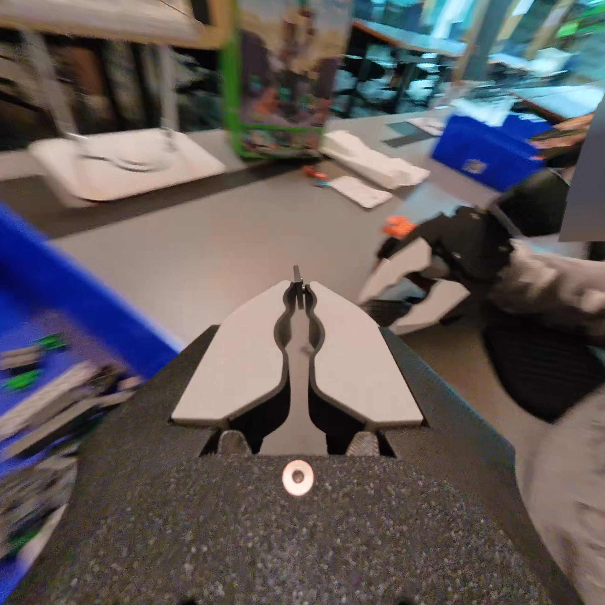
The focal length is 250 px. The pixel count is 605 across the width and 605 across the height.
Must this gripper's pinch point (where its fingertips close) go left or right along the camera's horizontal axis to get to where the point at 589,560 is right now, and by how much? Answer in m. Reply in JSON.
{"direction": "right", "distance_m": 0.198}

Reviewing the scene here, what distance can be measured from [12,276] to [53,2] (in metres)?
0.267

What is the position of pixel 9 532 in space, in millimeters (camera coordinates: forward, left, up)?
(149, 172, -135)

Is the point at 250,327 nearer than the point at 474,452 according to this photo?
No

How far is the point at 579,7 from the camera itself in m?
3.696

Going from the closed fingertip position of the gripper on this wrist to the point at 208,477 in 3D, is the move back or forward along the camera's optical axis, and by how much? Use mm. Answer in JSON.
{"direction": "back", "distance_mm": 95}

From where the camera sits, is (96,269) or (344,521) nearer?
(344,521)

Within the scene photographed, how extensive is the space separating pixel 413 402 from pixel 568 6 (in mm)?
6938

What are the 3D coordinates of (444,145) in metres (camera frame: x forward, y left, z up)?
(0.755, -0.423, 0.468)

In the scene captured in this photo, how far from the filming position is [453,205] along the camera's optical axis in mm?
595

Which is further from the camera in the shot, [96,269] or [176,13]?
[176,13]

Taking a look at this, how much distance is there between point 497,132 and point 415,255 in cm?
86.7

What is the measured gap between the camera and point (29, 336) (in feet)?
0.736

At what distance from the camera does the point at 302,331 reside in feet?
0.965

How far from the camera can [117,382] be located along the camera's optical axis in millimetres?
215

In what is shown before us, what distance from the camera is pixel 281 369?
7.7cm

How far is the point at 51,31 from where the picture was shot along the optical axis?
26.2cm

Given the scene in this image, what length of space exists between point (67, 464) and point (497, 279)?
0.380 m

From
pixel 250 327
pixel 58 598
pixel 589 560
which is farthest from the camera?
pixel 589 560

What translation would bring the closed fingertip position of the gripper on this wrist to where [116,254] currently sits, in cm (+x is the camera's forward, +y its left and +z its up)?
(15.5, 21.7, 4.7)

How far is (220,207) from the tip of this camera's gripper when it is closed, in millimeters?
312

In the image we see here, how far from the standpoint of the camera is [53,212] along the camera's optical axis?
0.313 metres

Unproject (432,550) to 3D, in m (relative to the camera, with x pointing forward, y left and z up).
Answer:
(0.041, -0.021, -0.040)

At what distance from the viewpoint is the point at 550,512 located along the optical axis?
210 millimetres

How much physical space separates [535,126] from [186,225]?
4.860 feet

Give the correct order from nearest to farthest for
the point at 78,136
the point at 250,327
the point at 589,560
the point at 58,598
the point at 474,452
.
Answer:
the point at 58,598
the point at 474,452
the point at 250,327
the point at 589,560
the point at 78,136

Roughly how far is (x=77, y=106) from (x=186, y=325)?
8.211ft
